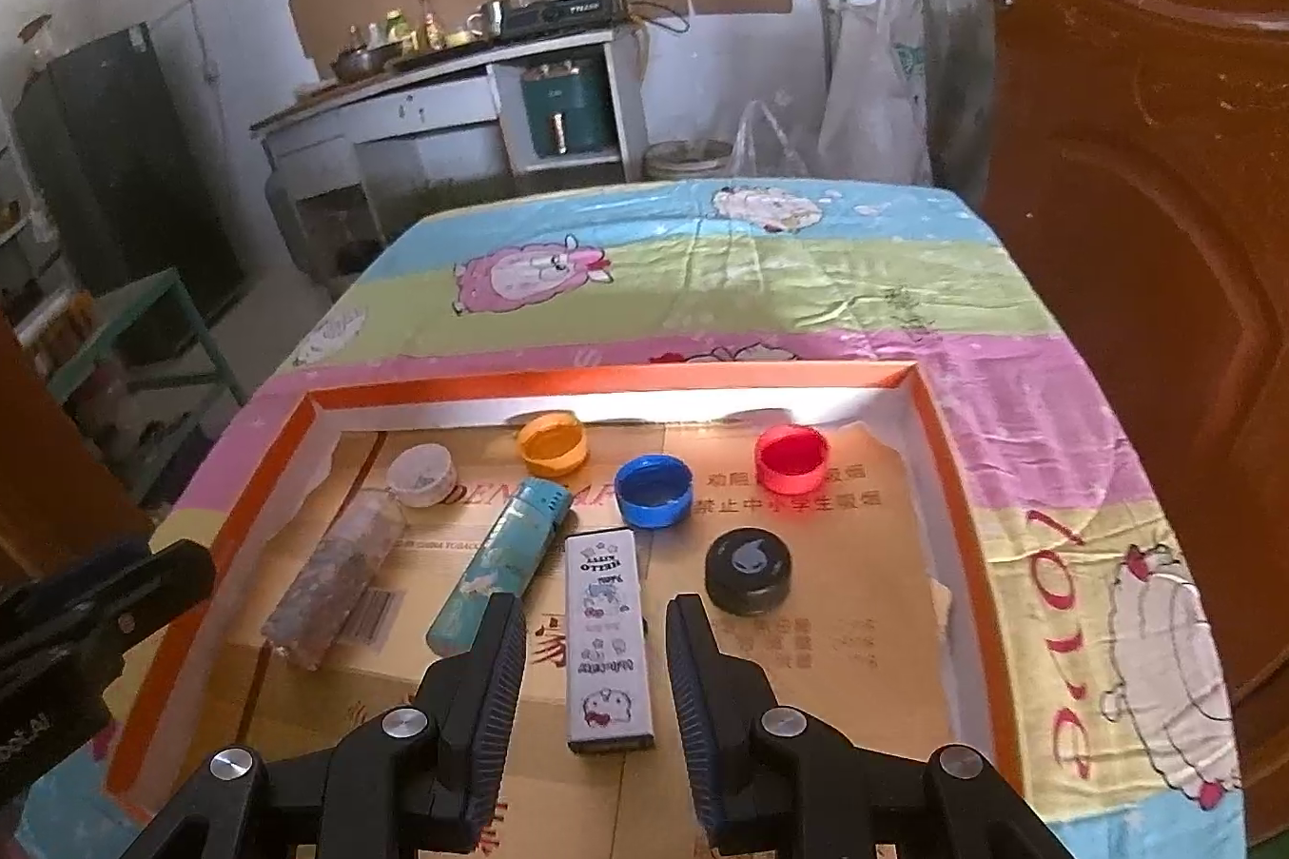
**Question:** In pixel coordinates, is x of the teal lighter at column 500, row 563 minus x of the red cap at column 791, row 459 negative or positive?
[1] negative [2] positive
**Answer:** [1] negative

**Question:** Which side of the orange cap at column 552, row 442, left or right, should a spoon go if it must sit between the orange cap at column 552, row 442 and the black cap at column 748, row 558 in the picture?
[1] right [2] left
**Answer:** [1] right

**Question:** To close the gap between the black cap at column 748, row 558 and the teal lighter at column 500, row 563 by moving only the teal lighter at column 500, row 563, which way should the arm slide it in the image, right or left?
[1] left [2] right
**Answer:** [2] right

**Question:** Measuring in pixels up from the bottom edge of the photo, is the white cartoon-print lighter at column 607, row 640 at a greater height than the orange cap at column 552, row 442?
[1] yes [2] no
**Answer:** [2] no

